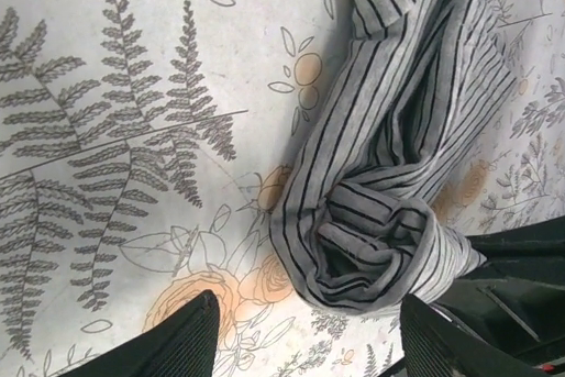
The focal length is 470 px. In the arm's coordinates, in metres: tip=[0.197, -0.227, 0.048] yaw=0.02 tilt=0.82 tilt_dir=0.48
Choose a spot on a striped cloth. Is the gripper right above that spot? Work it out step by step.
Striped cloth: at (365, 246)
Spot straight below the gripper: (235, 249)
Offset right in the image ≈ 0.038 m
Offset up in the image ≈ -0.002 m
Image right, in the arm's axes = (cos(yaw), sin(yaw)) = (cos(0.02), sin(0.02)) = (1.000, 0.020)
Image up, in the arm's axes = (-sin(yaw), cos(yaw)) = (-0.020, 1.000)
Move = offset right * image right + offset up * image up = 0.038 * (1.000, 0.020) + (-0.002) * (-0.020, 1.000) = (0.038, -0.001) m
Target = tip + move = (0.197, -0.227) + (0.038, -0.001) = (0.235, -0.228) m
Length of the move = sqrt(0.038^2 + (-0.001)^2) = 0.038 m
Lined up (within 0.02 m)? 0.038 >= 0.02, so no
